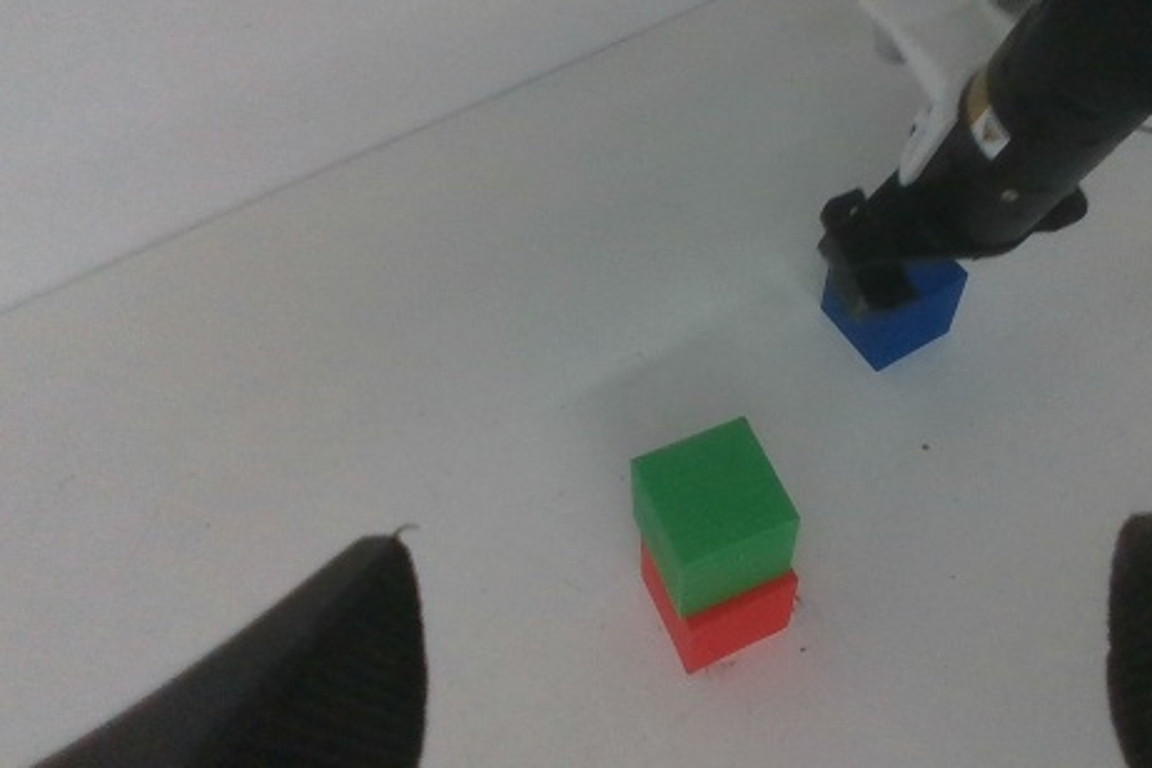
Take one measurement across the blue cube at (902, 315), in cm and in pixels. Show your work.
Physical size ≈ 6.0 cm
Opposite edges: (839, 327), (955, 306)
Size in pixels = √((955 − 839)² + (327 − 306)²) = 118 px
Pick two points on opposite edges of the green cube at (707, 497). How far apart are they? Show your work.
Physical size ≈ 6.7 cm
Opposite edges: (683, 442), (749, 590)
Size in pixels = √((749 − 683)² + (590 − 442)²) = 162 px
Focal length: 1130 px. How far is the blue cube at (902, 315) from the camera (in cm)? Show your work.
Distance from the camera = focal length × physical size ÷ size in pixels = 1130 × 6.0 ÷ 118 = 57.5 cm
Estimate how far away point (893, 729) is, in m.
0.479
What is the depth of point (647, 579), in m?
0.500
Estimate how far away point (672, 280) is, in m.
0.618
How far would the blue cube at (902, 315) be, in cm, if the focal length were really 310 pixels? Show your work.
Distance from the camera = focal length × physical size ÷ size in pixels = 310 × 6.0 ÷ 118 = 15.8 cm
